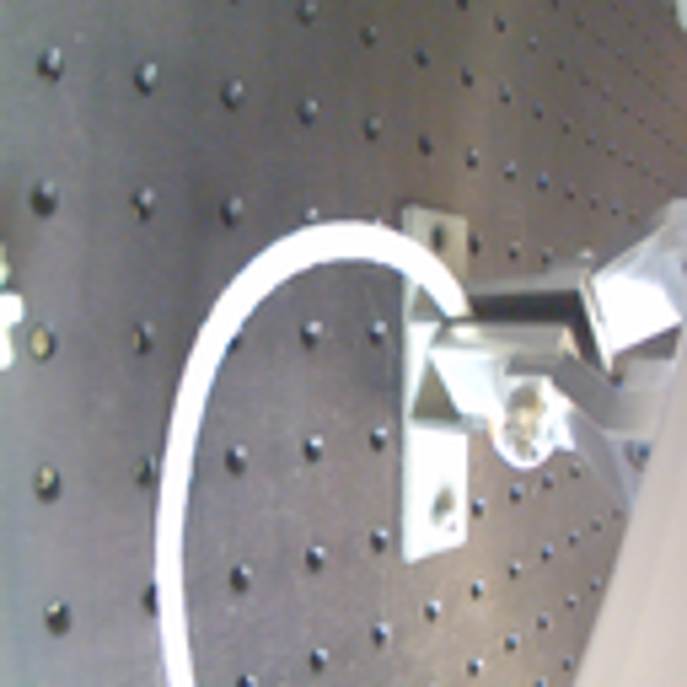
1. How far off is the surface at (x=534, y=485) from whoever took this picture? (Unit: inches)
9.2 in
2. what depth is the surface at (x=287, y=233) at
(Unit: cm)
16.1 cm
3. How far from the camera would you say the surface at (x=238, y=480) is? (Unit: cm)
15.1 cm
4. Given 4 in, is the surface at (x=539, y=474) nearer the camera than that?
no
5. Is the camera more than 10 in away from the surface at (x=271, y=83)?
no
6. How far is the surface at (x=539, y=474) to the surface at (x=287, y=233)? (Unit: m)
0.142 m
